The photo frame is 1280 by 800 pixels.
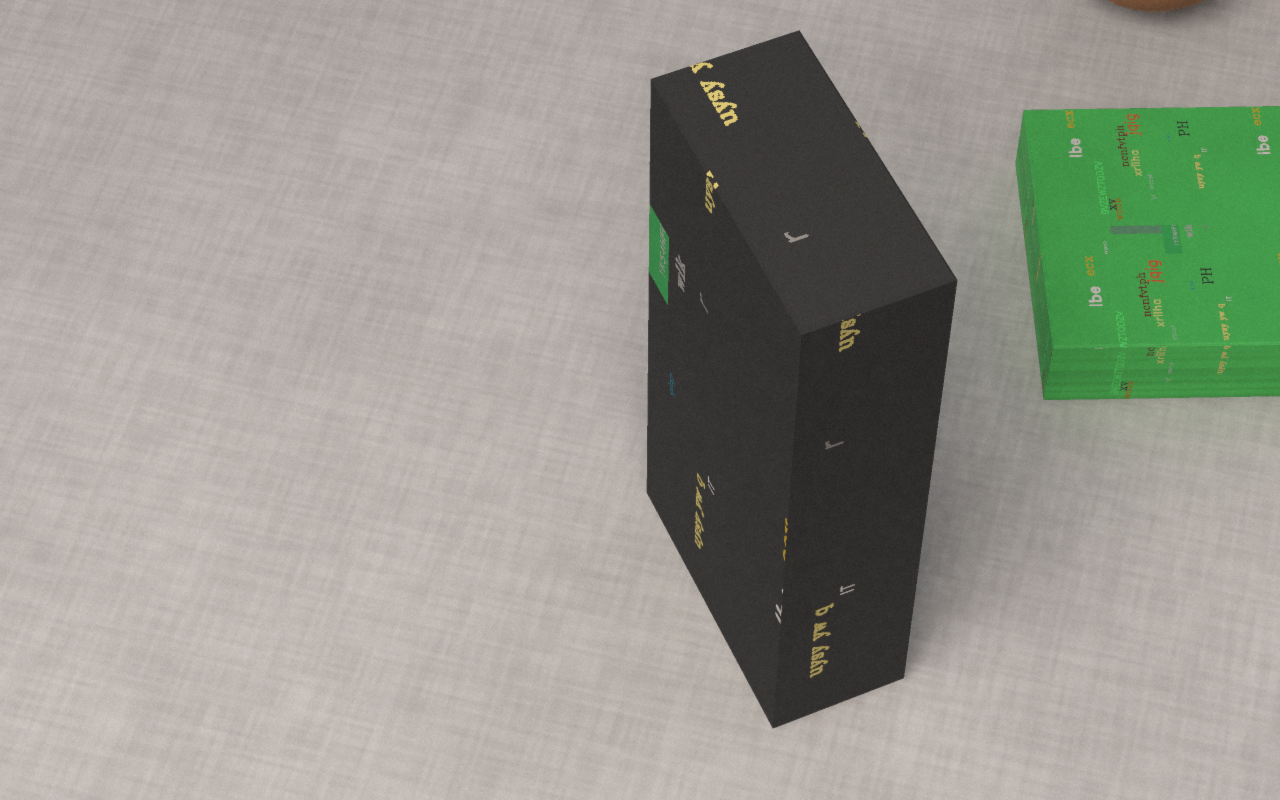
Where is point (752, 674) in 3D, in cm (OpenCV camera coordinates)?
(3.0, 7.3, 86.1)

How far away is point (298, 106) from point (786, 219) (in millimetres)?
291

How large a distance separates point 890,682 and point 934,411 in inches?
4.84

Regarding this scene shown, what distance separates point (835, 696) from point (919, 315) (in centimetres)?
16.1

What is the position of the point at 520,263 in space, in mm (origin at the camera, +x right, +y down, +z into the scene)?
(-35, -40, 954)

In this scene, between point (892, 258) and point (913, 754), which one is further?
point (913, 754)

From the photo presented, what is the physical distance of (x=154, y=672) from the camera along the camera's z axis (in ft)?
2.86

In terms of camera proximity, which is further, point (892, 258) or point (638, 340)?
point (638, 340)

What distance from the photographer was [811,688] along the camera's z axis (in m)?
0.85

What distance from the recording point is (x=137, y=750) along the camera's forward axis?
85.7 cm

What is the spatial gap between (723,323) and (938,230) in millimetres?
201

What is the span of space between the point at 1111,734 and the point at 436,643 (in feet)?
0.60

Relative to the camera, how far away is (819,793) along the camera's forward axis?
2.788 feet

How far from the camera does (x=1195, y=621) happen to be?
2.893 feet

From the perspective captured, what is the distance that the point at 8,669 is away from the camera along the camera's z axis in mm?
871

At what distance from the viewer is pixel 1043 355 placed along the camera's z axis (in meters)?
0.92

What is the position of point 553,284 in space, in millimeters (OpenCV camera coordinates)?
(-25, -34, 950)

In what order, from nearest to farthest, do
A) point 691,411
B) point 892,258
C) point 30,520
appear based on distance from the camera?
point 892,258, point 691,411, point 30,520

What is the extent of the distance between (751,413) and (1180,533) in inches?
6.91

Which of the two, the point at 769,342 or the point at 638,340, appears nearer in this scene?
the point at 769,342

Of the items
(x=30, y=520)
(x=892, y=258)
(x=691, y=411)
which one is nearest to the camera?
(x=892, y=258)

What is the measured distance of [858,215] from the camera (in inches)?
29.12

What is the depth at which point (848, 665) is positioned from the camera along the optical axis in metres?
0.85
